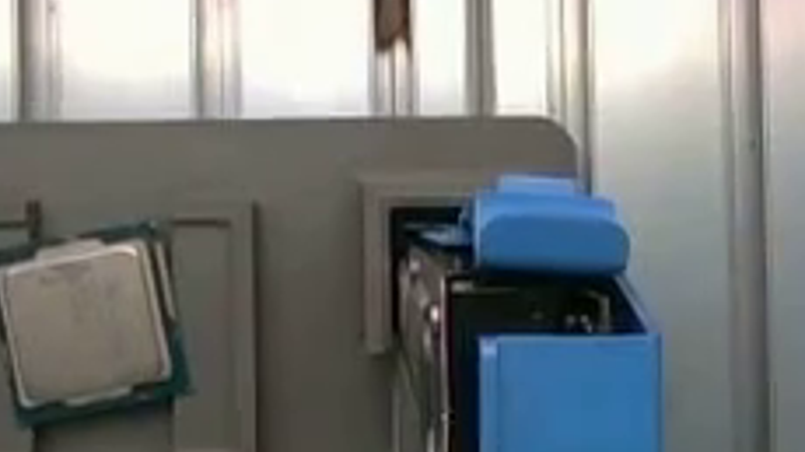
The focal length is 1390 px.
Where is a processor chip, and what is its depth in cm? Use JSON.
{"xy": [85, 306], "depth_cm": 29.0}
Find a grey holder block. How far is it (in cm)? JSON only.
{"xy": [211, 236], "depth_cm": 29.5}
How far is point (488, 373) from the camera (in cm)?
15.3
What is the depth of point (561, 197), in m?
0.15
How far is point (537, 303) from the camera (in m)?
0.15
